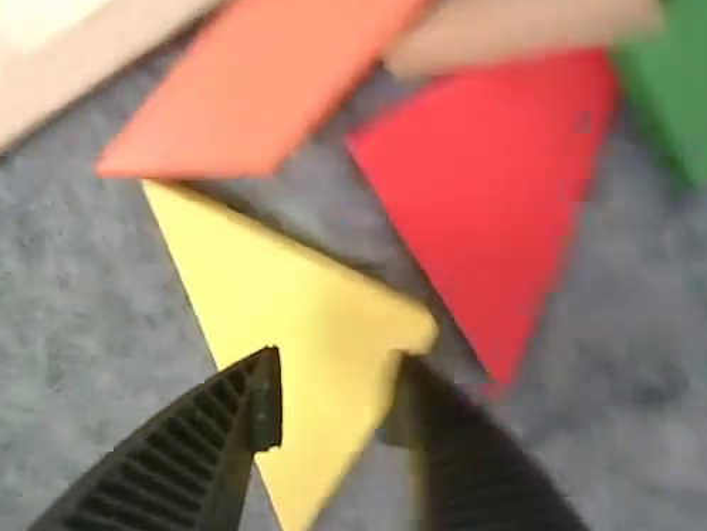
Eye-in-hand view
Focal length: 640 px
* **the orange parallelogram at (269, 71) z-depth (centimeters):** 12
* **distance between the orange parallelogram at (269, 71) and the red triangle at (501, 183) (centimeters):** 5
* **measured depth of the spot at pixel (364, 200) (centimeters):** 14
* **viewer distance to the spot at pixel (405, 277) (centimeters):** 15
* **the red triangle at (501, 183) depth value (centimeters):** 13
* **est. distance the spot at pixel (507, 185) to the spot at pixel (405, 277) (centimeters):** 3
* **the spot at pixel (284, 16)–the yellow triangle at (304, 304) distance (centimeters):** 6
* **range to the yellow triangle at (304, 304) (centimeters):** 14
